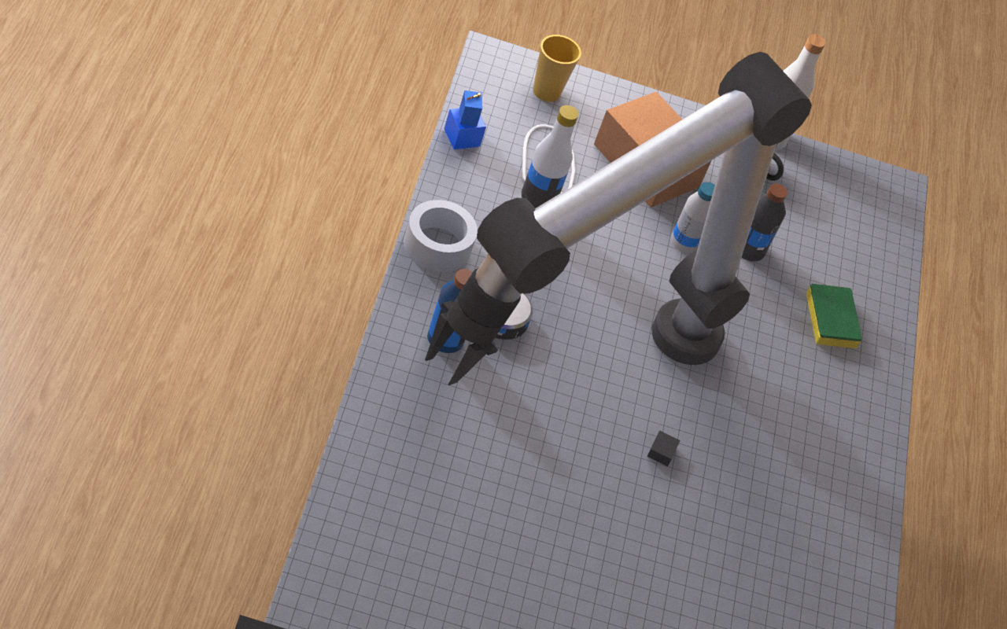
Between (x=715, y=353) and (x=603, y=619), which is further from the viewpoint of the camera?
(x=715, y=353)

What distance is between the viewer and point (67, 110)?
373.4 centimetres

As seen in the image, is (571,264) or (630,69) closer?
(571,264)

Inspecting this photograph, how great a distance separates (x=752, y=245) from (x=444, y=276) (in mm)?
517

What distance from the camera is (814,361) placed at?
287.6cm

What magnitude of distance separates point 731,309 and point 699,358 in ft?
0.34

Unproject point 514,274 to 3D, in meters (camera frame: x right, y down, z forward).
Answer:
(0.013, -0.050, 2.288)

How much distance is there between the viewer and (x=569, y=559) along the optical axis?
2.54 m

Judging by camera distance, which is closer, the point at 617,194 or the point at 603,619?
the point at 617,194

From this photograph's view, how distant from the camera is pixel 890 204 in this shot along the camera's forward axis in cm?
314.6

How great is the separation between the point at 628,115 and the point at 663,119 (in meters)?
0.06

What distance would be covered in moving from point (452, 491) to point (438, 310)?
27.7cm

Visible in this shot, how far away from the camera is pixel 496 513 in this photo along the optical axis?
8.393 ft

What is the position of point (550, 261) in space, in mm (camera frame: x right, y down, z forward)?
(59, -67, 2301)

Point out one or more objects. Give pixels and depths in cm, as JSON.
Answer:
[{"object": "bottle", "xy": [551, 160], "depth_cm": 281.3}, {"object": "block", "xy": [663, 448], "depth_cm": 267.2}]

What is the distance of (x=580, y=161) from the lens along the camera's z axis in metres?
3.04

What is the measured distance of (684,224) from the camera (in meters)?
2.92

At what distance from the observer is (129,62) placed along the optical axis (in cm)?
385.9
